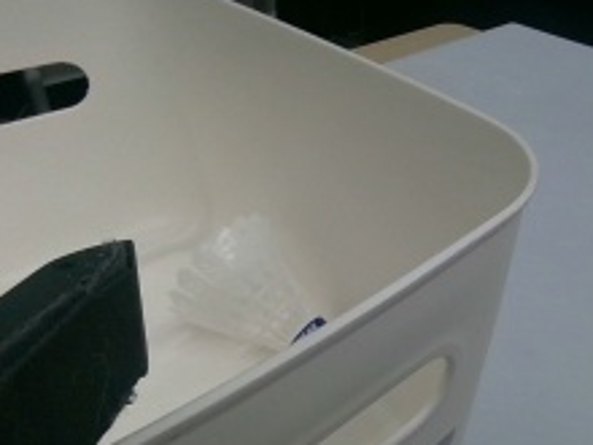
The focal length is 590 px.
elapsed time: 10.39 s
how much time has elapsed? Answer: 10.39 seconds
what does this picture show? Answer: a white shuttlecock lying in the corner of a cream plastic bin, with a dark gripper finger reaching in from the left.
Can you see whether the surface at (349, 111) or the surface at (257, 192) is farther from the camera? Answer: the surface at (257, 192)
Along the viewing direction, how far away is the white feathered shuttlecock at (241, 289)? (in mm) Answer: 279 mm
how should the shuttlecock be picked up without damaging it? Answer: grip it gently by its firm base so the skirt doesn't get crushed.
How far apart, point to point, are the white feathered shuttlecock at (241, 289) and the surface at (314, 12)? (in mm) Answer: 2083 mm
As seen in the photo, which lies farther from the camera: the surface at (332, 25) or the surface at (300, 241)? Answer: the surface at (332, 25)
